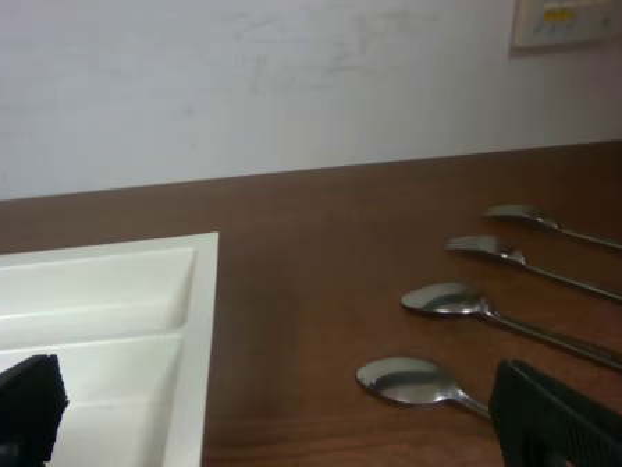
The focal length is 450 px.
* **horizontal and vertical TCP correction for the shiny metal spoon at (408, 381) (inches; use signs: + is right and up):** [+3.6, -6.3]
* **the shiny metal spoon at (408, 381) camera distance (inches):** 12.1
